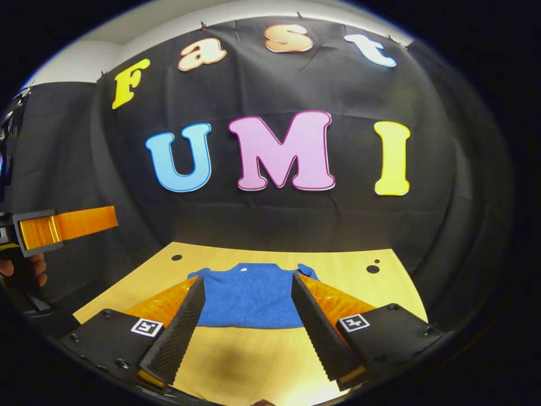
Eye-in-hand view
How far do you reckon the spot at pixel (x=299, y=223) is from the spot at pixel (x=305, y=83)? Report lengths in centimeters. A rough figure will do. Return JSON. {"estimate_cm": 61}
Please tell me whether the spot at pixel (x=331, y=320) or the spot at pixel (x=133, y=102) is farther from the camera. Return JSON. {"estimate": "spot at pixel (x=133, y=102)"}
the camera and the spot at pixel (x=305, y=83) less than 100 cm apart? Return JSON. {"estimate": true}
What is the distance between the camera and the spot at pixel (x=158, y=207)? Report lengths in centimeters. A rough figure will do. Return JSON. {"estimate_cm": 82}
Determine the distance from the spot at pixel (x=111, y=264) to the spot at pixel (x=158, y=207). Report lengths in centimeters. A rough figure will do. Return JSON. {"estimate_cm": 46}
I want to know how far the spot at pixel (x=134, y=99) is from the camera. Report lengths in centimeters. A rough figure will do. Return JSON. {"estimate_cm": 59}
